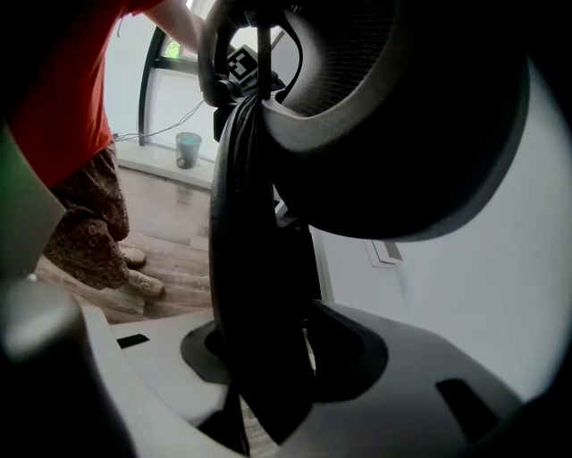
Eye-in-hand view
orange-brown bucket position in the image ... Not found.
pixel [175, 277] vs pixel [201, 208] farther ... Pixel [201, 208].
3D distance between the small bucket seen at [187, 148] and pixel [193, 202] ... 488 mm.
